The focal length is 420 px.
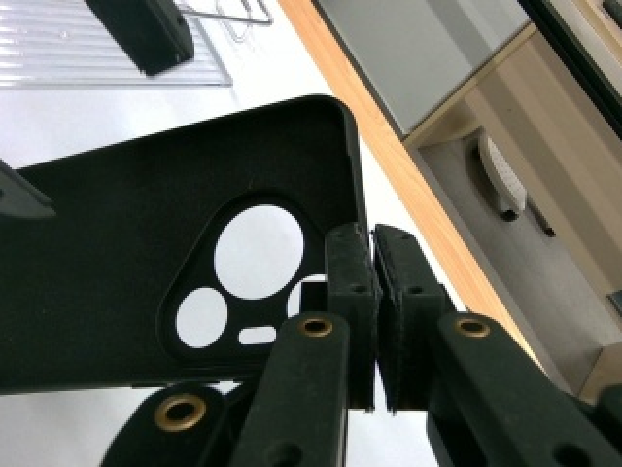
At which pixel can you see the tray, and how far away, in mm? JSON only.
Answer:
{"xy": [65, 45], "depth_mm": 311}

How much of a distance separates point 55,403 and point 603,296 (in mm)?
1479

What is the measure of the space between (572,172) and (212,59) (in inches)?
48.14

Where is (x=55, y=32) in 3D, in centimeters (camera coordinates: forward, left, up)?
(31.2, 18.5, 14.6)

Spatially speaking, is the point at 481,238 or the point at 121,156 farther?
the point at 481,238

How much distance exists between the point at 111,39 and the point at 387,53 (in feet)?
4.530

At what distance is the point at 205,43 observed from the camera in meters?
0.391

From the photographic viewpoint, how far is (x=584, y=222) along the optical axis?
4.101ft

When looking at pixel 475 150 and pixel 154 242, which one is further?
pixel 475 150

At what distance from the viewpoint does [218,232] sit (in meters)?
0.118

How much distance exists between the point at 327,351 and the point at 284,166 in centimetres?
6.3

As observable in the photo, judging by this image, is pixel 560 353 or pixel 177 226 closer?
pixel 177 226

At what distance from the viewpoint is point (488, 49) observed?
128.1 cm

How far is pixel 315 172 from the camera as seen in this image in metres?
0.108

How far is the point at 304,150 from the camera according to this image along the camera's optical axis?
0.367ft

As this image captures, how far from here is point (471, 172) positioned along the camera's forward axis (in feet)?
6.164

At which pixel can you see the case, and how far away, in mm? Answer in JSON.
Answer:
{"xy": [113, 263], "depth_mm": 127}

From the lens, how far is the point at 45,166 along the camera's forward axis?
0.512ft

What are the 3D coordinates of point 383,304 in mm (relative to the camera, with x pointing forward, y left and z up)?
(79, -14, -13)
